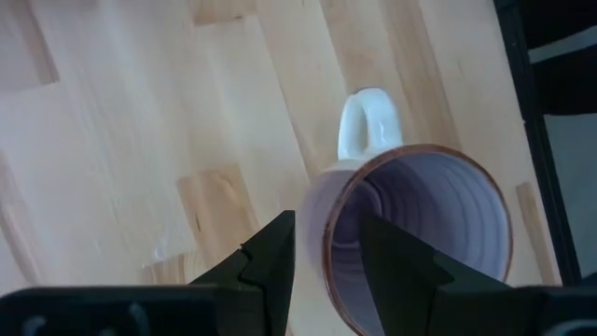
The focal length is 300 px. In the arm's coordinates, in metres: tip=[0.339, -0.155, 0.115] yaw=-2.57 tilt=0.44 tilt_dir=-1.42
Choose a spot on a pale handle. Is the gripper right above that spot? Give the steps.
Pale handle: at (367, 121)
Going straight down, the gripper lands at: (288, 206)
Gap right in the picture ≈ 0.029 m
Gap up in the picture ≈ 0.045 m
Picture right, in the arm's axes = (cos(yaw), sin(yaw)) = (cos(-2.57), sin(-2.57)) = (-0.841, -0.541)
Picture up, in the arm's axes = (-sin(yaw), cos(yaw)) = (0.541, -0.841)
Move = gap right × picture right + gap up × picture up = 0.029 × (-0.841, -0.541) + 0.045 × (0.541, -0.841) = (0.000, -0.054) m
Target = tip + move = (0.339, -0.155) + (0.000, -0.054) = (0.339, -0.209) m
Length of the move = √(0.000² + (-0.054)²) = 0.054 m
Lined up (within 0.02 m)? 0.054 ≥ 0.02, so no
